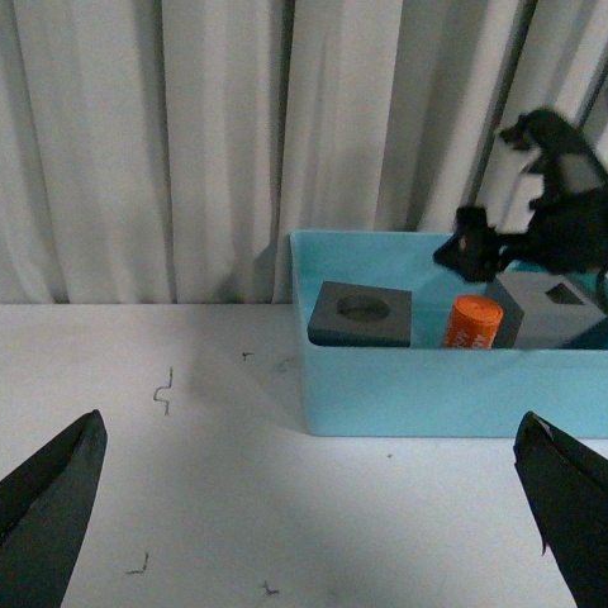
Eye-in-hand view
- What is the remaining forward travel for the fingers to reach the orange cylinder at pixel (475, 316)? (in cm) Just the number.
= 30.3
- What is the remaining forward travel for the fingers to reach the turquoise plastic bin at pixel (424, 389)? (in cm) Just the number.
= 25.0
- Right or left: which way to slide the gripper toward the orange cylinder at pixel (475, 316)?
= right
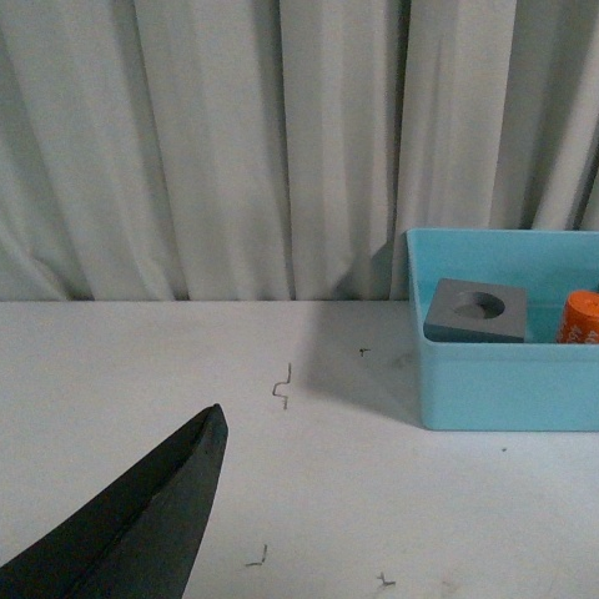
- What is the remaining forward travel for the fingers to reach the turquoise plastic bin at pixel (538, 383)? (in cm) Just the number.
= 25.1
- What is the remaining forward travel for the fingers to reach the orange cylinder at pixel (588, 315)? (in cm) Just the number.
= 30.2
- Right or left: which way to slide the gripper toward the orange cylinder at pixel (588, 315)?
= right
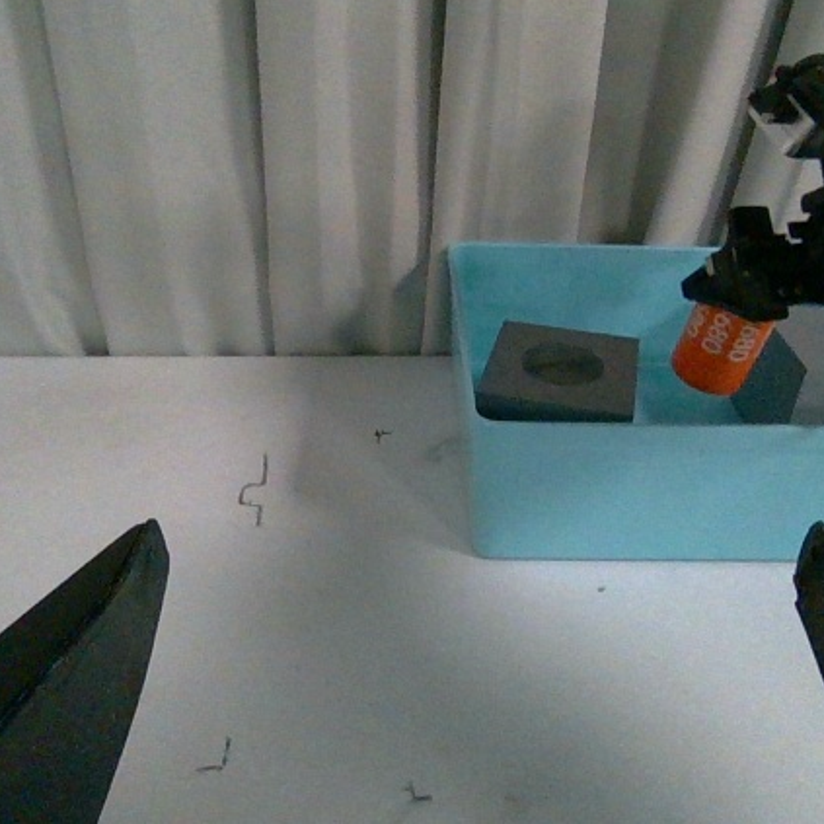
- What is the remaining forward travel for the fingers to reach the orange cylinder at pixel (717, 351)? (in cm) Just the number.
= 29.4
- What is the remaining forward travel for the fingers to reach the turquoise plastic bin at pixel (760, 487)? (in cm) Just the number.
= 25.0
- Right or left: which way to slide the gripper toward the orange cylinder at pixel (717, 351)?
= right
